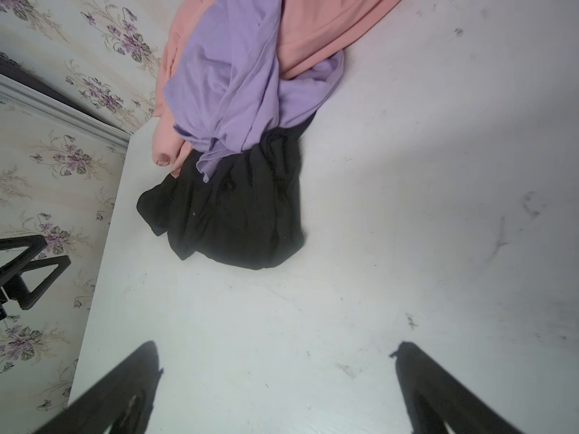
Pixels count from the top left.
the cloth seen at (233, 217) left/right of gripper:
left
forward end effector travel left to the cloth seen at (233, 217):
0.219 m
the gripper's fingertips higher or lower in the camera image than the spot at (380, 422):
higher
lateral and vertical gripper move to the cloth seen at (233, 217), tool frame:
left 0.050 m; down 0.057 m
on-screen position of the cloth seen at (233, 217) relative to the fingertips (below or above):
above
